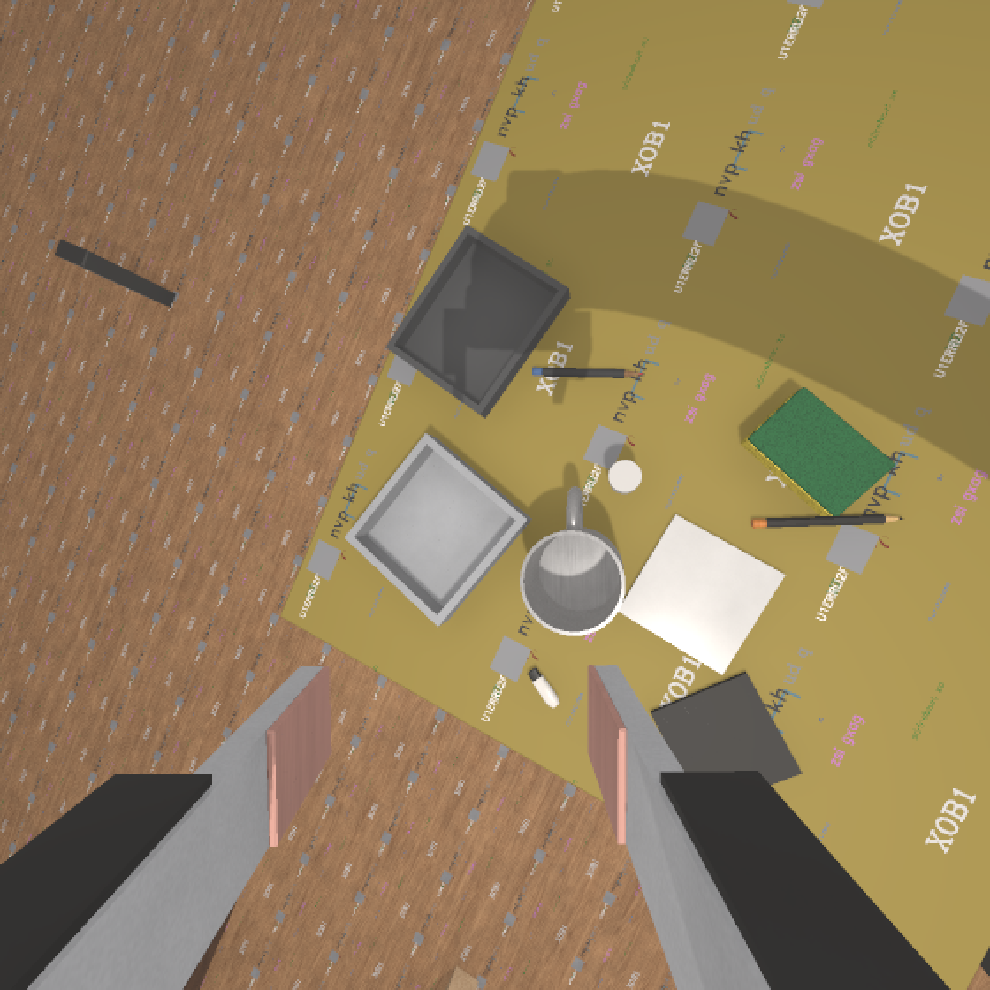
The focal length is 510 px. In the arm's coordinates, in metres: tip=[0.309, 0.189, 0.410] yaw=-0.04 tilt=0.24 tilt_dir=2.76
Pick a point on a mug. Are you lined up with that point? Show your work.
Mug: pixel (573, 577)
Where the gripper would land: (571, 567)
Gap right in the picture ≈ 0.002 m
Gap up in the picture ≈ -0.009 m
Picture right, in the arm's axes = (cos(yaw), sin(yaw)) = (cos(-0.04), sin(-0.04)) = (0.999, -0.040)
Picture up, in the arm's axes = (-sin(yaw), cos(yaw)) = (0.040, 0.999)
Move = gap right × picture right + gap up × picture up = 0.002 × (0.999, -0.040) + (-0.009) × (0.040, 0.999) = (0.002, -0.009) m
Target = tip + move = (0.309, 0.189) + (0.002, -0.009) = (0.311, 0.180) m
Distance to move = √(0.002² + (-0.009)²) = 0.009 m
Lined up (within 0.02 m)? 0.009 < 0.02, so yes
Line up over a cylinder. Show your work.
Cylinder: pixel (624, 476)
Where the gripper would land: (571, 567)
Gap right in the picture ≈ 0.050 m
Gap up in the picture ≈ 0.083 m
Picture right, in the arm's axes = (cos(yaw), sin(yaw)) = (cos(-0.04), sin(-0.04)) = (0.999, -0.040)
Picture up, in the arm's axes = (-sin(yaw), cos(yaw)) = (0.040, 0.999)
Move = gap right × picture right + gap up × picture up = 0.050 × (0.999, -0.040) + 0.083 × (0.040, 0.999) = (0.053, 0.081) m
Target = tip + move = (0.309, 0.189) + (0.053, 0.081) = (0.362, 0.270) m
Distance to move = √(0.053² + 0.081²) = 0.097 m
Lined up to begin with (within 0.02 m)? 0.097 ≥ 0.02, so no
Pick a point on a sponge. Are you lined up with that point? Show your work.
Sponge: pixel (817, 453)
Where the gripper would land: (571, 567)
Gap right in the picture ≈ 0.202 m
Gap up in the picture ≈ 0.099 m
Picture right, in the arm's axes = (cos(yaw), sin(yaw)) = (cos(-0.04), sin(-0.04)) = (0.999, -0.040)
Picture up, in the arm's axes = (-sin(yaw), cos(yaw)) = (0.040, 0.999)
Move = gap right × picture right + gap up × picture up = 0.202 × (0.999, -0.040) + 0.099 × (0.040, 0.999) = (0.206, 0.091) m
Target = tip + move = (0.309, 0.189) + (0.206, 0.091) = (0.515, 0.280) m
Distance to move = √(0.206² + 0.091²) = 0.225 m
Lined up (within 0.02 m)? 0.225 ≥ 0.02, so no
